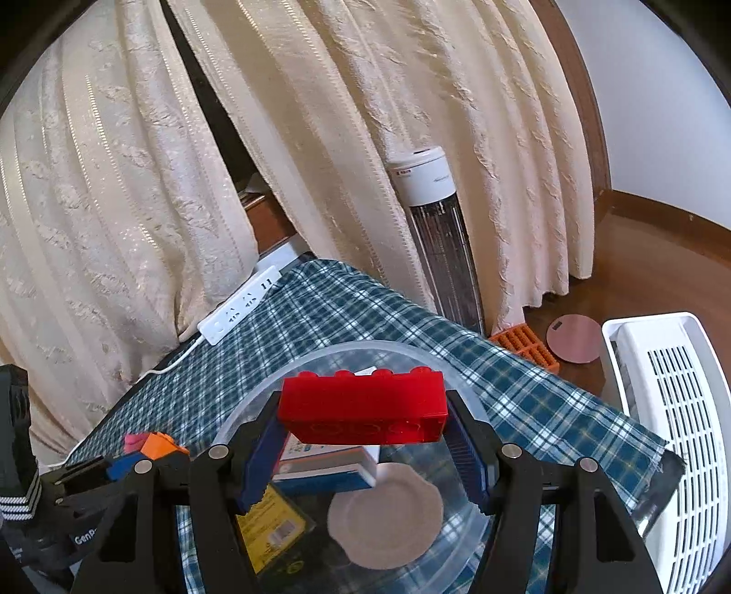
How much farther from the viewer is the long red brick at (362,408) than the surface at (516,509)?
By about 48 mm.
200 mm: is the surface at (203,202) farther than that from the camera? Write 1 for yes and 0 for no.
1
Need the closer of the surface at (466,312) and the surface at (265,278) to the camera.
The nearer one is the surface at (265,278).
how far between the long red brick at (362,408) and the surface at (299,260)
The distance is about 545 mm.
